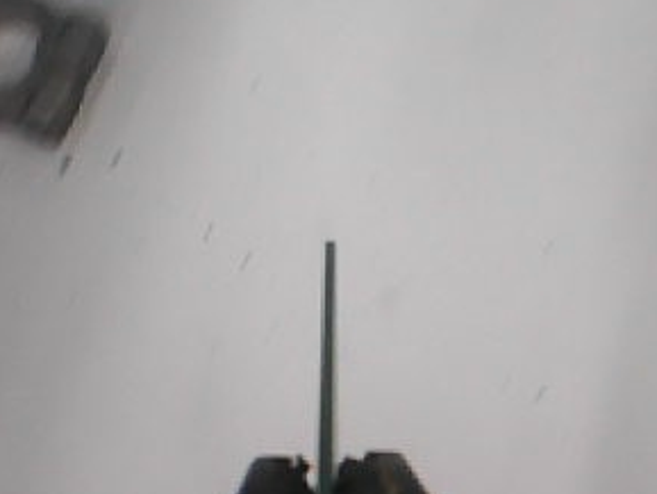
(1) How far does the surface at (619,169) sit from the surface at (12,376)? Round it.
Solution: It's about 0.18 metres.
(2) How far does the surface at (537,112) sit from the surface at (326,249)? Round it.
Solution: It's about 0.08 metres.
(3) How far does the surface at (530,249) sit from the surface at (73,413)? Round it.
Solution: It's about 0.14 metres.
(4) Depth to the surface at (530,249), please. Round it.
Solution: Roughly 0.32 metres from the viewpoint.
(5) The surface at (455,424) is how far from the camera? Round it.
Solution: About 0.30 metres.
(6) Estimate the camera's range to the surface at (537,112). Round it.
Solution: The surface at (537,112) sits about 0.34 metres away.
